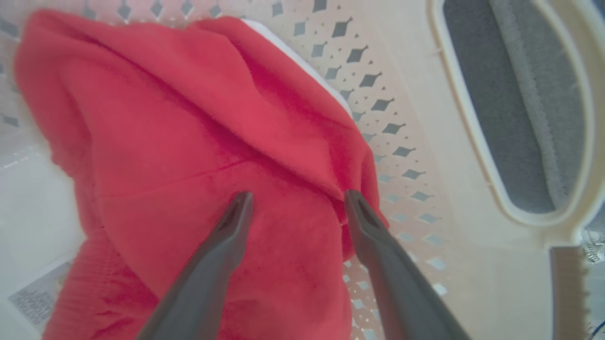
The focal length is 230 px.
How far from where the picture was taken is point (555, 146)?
0.158 m

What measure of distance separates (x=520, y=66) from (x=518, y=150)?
6.4 centimetres

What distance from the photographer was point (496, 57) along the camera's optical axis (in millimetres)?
154

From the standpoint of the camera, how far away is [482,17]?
14.8cm

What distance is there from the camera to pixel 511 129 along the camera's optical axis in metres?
0.171

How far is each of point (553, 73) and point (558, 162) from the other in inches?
2.61

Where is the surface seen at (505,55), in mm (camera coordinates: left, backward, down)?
(-137, -151, -85)

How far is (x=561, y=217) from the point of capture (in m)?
0.190

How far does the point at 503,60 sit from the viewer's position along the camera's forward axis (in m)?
0.153

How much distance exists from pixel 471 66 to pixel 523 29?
3.5 cm

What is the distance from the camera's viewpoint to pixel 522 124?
0.165m

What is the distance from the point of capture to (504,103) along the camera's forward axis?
0.165 meters

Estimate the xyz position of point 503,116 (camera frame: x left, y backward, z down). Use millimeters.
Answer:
(-151, -170, -48)

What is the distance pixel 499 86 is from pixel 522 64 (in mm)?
18

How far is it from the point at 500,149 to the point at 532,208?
0.068 metres

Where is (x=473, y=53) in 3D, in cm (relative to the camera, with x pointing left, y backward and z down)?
(-12.2, -16.2, -9.2)

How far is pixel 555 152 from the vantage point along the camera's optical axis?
0.161m
